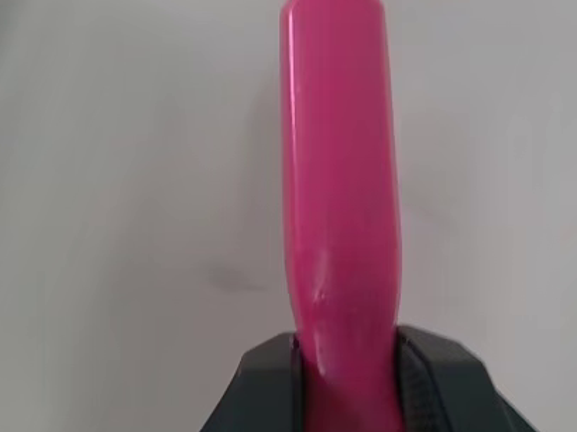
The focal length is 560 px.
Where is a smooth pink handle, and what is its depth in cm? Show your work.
Pixel: (340, 208)
Opposite edges: (283, 216), (396, 212)
Size in the image = √((396 - 283)² + (216 - 212)²) = 113 px
Physical size ≈ 1.9 cm
Distance = focal length × physical size / size in the image = 560 × 1.9 / 113 = 9.4 cm
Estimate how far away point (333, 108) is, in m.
0.096
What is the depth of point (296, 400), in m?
0.073
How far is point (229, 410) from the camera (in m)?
0.071
